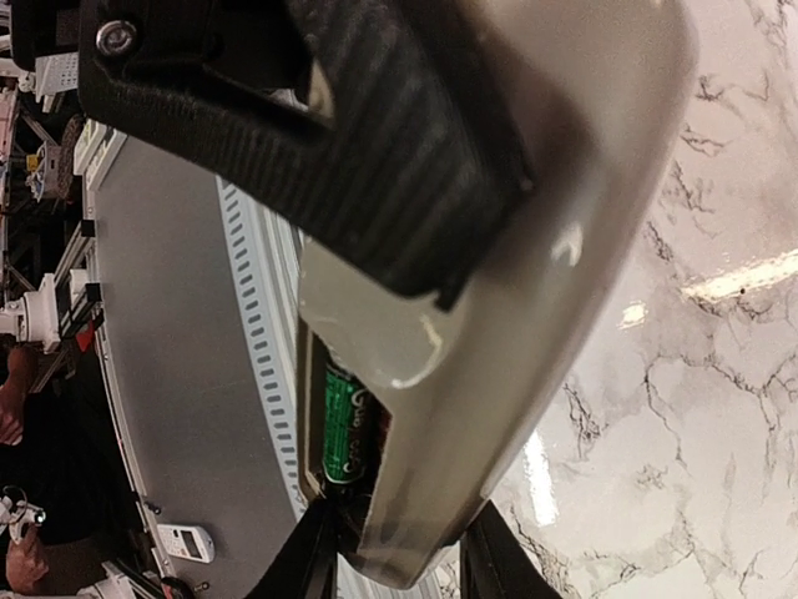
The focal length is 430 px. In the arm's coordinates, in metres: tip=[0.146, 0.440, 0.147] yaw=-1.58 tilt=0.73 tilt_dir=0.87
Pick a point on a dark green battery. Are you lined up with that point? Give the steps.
Dark green battery: at (350, 414)
Where the gripper would land, going straight down: (399, 511)
Offset right in the picture ~ 0.002 m
Offset up in the picture ~ 0.029 m
Picture right, in the arm's axes = (cos(yaw), sin(yaw)) = (cos(-1.58), sin(-1.58)) = (-0.009, -1.000)
Picture up, in the arm's axes = (-sin(yaw), cos(yaw)) = (1.000, -0.009)
Move = offset right * picture right + offset up * picture up = 0.002 * (-0.009, -1.000) + 0.029 * (1.000, -0.009) = (0.029, -0.002) m
Target = tip + move = (0.146, 0.440) + (0.029, -0.002) = (0.175, 0.438) m
Distance to move = sqrt(0.029**2 + (-0.002)**2) = 0.029 m
Lined up (within 0.02 m)? 0.029 >= 0.02, so no
